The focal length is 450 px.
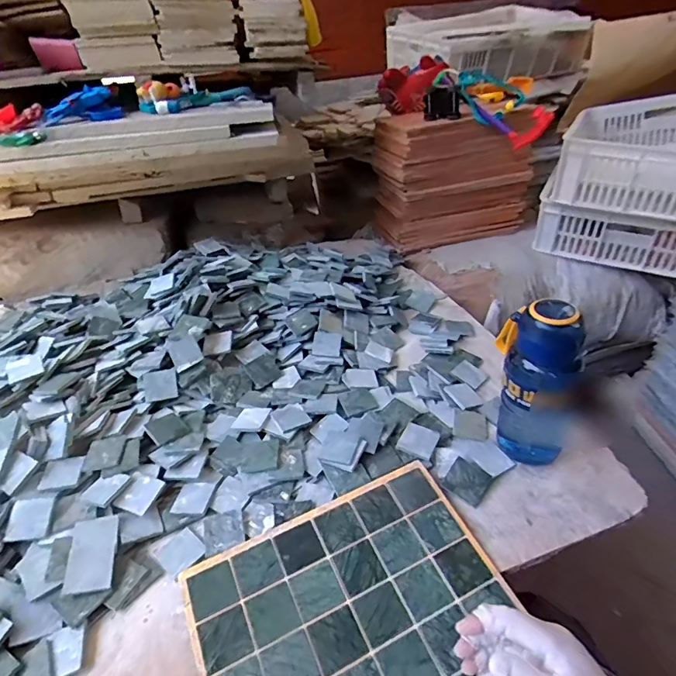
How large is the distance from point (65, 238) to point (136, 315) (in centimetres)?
39.7

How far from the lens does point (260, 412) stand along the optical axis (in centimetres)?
68.8

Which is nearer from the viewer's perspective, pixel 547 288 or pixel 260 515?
pixel 260 515

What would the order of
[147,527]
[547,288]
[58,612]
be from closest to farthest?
1. [58,612]
2. [147,527]
3. [547,288]

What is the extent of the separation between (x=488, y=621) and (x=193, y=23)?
1.080m

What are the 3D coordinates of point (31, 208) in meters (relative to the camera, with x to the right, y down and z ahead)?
(-0.705, -0.299, 1.043)

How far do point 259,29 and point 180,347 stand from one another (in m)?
0.668

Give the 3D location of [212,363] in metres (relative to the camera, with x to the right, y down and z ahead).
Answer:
(-0.210, 0.043, 0.759)

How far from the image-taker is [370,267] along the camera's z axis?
3.436 ft

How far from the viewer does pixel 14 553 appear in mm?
569

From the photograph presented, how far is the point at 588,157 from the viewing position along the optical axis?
111.0 cm

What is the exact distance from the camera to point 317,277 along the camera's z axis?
2.991ft

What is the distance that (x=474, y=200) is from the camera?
1290 mm

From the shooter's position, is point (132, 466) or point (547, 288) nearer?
point (132, 466)

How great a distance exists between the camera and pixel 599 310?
1.162m

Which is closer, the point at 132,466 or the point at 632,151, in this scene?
the point at 132,466

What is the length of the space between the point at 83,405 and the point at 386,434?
1.511 ft

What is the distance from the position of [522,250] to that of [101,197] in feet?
3.798

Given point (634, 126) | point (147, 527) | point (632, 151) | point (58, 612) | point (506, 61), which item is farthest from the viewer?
point (506, 61)

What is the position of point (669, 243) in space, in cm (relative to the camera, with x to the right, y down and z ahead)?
(75.7, -21.5, 103.5)

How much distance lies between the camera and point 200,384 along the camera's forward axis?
0.745 metres

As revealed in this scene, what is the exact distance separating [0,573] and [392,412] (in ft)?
1.762

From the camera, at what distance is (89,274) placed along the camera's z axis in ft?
3.847
